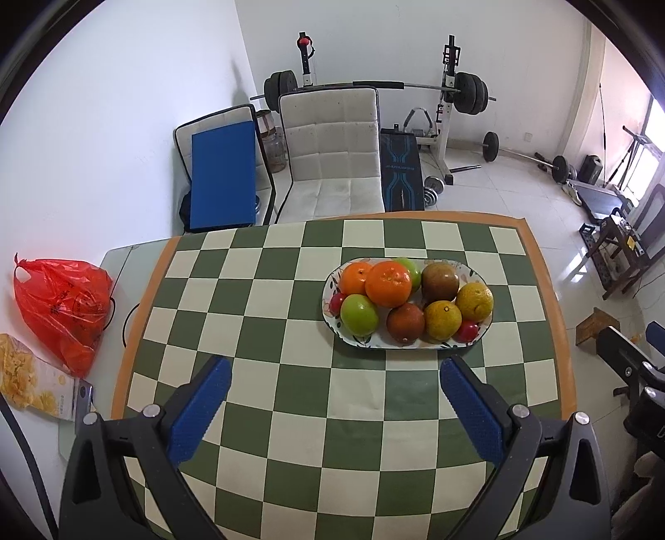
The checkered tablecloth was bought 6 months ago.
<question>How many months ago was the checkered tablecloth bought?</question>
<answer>6 months ago</answer>
<question>Give me the direct distance from the checkered mat at 258,341 to the spot at pixel 311,289. A rough figure will do.</question>
<answer>13 centimeters</answer>
<question>For the checkered mat at 258,341 and the spot at pixel 160,173, which is farther from the camera?</question>
<answer>the spot at pixel 160,173</answer>
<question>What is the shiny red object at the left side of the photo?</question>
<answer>It is a red plastic bag.</answer>
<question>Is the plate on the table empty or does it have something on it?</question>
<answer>The plate is full of fruit.</answer>
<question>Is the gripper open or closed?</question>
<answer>It is open.</answer>
